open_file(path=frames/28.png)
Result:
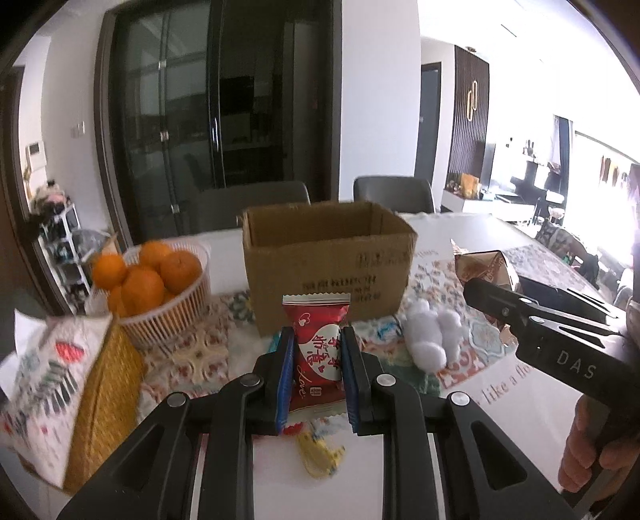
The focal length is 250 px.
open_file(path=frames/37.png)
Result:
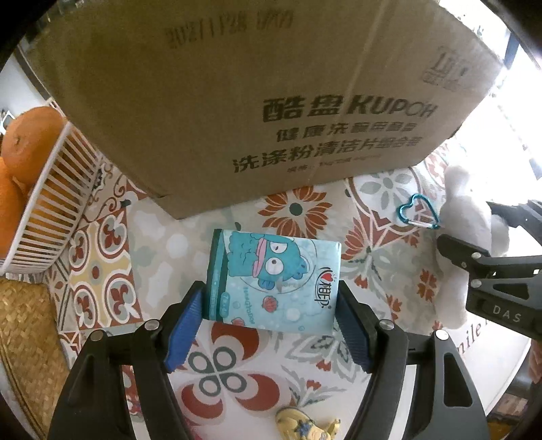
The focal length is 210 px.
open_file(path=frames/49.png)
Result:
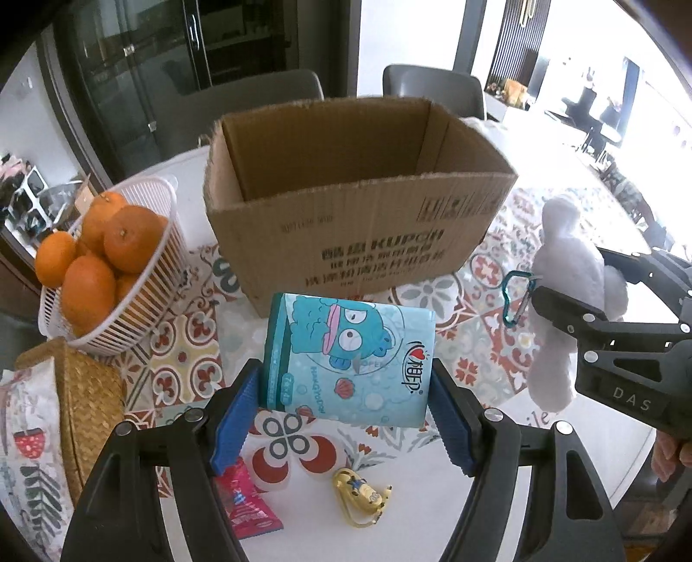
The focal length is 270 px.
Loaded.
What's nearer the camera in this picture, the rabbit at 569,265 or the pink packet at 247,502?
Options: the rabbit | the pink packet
the rabbit
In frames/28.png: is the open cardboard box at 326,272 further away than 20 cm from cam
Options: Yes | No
Yes
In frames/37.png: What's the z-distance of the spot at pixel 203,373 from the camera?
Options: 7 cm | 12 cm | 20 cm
12 cm
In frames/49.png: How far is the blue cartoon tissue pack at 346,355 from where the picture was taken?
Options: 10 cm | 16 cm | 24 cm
10 cm
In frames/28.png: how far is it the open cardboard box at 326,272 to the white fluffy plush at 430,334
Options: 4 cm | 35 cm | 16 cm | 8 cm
16 cm
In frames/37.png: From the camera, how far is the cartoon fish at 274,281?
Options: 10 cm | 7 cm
10 cm
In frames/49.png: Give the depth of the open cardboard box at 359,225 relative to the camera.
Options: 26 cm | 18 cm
18 cm
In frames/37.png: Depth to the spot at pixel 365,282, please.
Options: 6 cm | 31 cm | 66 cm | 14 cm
14 cm
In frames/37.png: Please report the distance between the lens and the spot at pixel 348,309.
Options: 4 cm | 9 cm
9 cm
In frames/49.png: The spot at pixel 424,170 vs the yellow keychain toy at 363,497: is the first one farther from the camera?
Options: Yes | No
Yes
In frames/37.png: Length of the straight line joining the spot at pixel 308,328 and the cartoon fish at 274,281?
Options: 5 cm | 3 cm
3 cm
